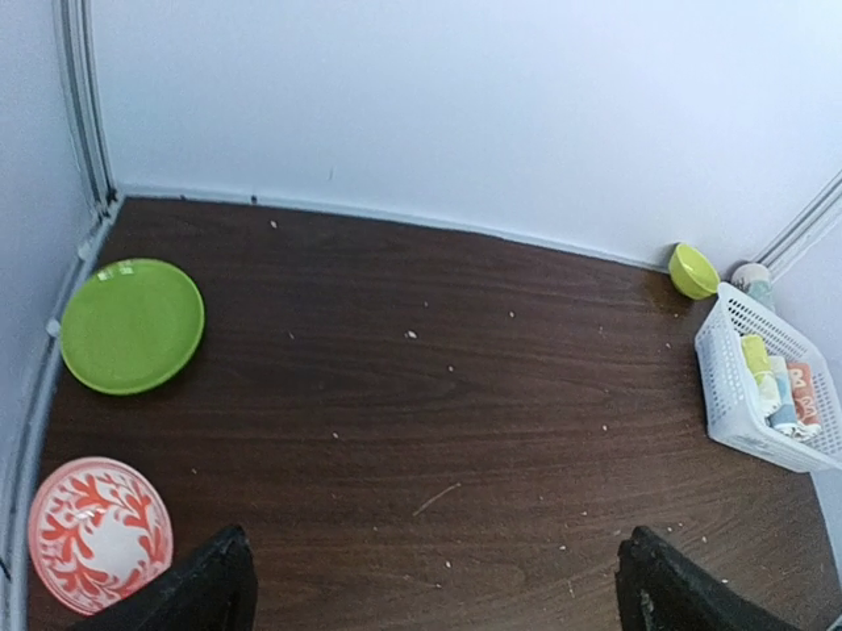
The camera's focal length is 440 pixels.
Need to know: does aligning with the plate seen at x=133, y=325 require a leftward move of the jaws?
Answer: yes
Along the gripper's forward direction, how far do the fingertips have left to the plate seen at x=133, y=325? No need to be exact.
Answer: about 27 cm
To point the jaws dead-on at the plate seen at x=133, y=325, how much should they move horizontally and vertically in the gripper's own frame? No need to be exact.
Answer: left 29 cm, then down 6 cm
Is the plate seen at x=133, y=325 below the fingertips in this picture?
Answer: no
